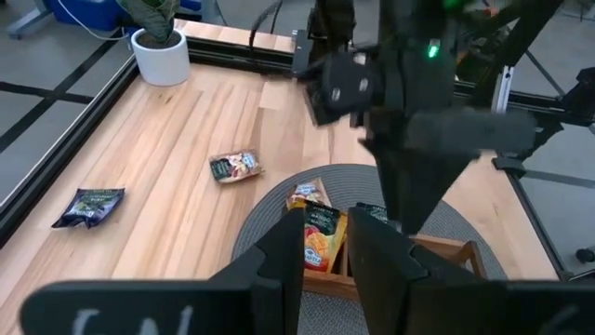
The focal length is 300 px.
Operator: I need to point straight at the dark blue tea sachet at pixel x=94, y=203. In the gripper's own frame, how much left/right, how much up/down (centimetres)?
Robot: Left: 28.4 cm; down: 12.1 cm.
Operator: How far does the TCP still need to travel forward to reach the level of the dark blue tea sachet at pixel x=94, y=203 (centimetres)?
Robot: 25.9 cm.
